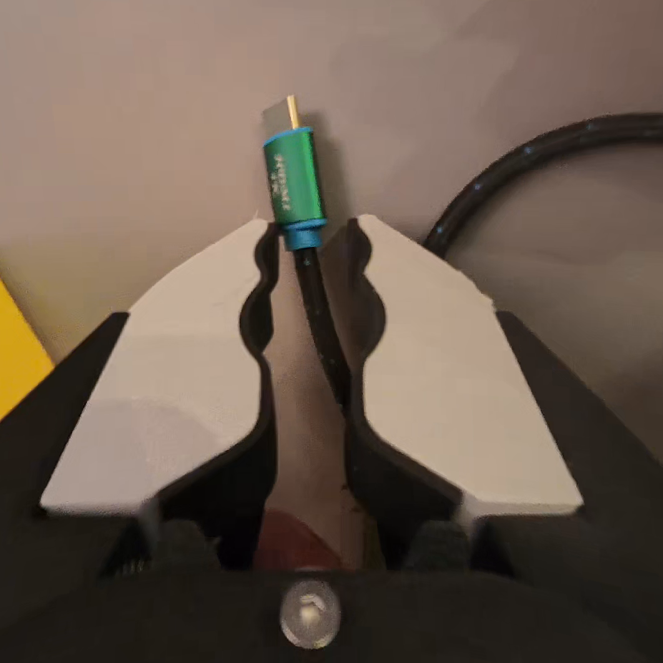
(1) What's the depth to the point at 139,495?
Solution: About 2.6 inches.
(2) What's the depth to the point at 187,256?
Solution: About 6.4 inches.
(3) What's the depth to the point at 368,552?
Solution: About 6.4 inches.
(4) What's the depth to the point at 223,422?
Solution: About 2.9 inches.
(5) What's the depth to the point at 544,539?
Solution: About 2.5 inches.
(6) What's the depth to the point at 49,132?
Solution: About 6.7 inches.
